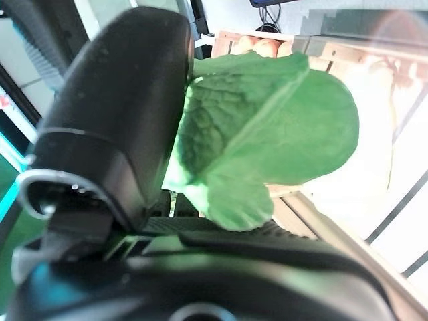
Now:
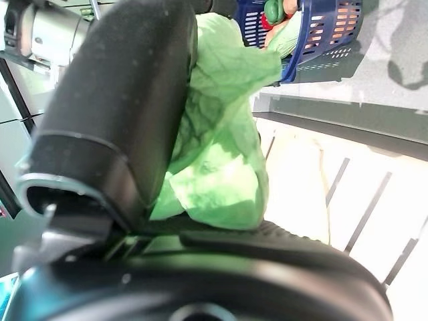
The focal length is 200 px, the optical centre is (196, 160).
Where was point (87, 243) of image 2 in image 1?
moved
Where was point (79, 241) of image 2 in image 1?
moved
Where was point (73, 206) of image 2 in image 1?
on the gripper
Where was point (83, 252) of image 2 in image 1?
on the gripper
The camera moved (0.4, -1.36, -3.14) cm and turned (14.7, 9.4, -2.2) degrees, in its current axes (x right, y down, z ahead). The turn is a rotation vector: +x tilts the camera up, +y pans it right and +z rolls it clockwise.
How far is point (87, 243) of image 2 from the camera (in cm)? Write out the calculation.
In image 1: it moved, so can't triangulate
Depth by eye ≈ 4.8 cm
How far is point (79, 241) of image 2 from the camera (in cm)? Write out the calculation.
In image 1: it moved, so can't triangulate
Depth by eye ≈ 4.8 cm
